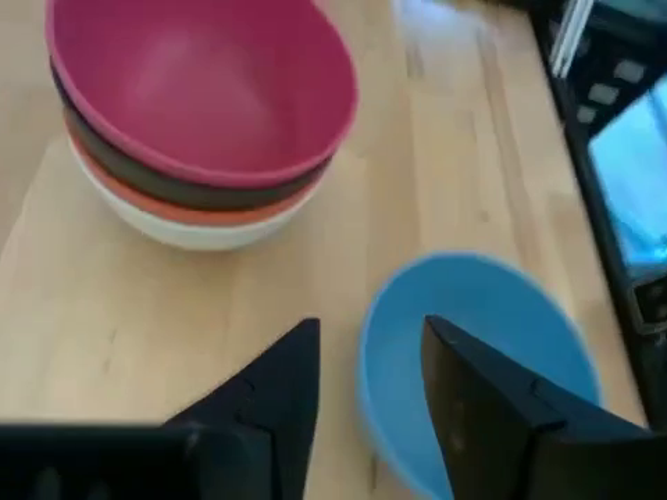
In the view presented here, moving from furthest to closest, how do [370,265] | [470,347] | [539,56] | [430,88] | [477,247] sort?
[539,56] > [430,88] > [477,247] > [370,265] > [470,347]

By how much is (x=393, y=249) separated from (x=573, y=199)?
0.727ft

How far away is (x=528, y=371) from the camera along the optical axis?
74mm

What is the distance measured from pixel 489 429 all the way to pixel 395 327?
9.73 inches

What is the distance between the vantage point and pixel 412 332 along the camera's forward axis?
320mm

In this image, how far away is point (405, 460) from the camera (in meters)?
0.266

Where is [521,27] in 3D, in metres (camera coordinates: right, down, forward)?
(0.240, -0.285, 0.579)

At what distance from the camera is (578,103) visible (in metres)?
0.542

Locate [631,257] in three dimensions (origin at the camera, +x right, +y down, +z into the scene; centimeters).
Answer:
(28.7, 0.8, 43.6)

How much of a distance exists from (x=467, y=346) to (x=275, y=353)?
0.117 feet

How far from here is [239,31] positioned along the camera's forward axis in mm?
281

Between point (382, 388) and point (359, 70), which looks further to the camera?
point (359, 70)

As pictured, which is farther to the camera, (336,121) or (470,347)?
(336,121)

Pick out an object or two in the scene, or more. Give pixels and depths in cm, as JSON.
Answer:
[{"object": "blue bowl", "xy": [502, 313], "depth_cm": 31.3}]

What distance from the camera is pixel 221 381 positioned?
0.897 ft

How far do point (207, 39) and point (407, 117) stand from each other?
0.705ft

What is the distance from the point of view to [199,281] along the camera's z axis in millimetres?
297

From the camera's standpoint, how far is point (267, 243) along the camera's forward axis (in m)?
0.326
